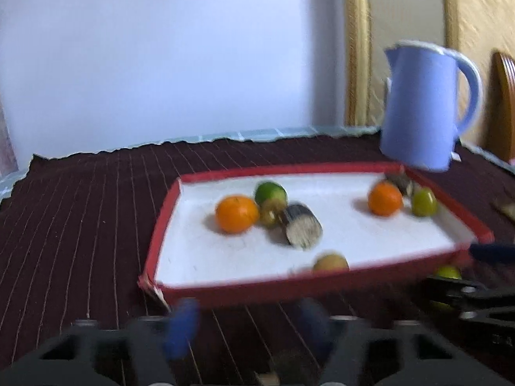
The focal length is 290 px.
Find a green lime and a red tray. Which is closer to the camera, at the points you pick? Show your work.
Green lime: pixel (266, 189), depth ~ 31.6 cm
Red tray: pixel (199, 262), depth ~ 25.9 cm
Compare the depths: 25.9 < 31.6
Closer: red tray
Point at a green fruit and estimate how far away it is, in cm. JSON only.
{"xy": [424, 200], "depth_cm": 29.3}
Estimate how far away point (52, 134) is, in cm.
81.7
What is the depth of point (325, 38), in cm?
71.9
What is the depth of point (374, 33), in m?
0.625
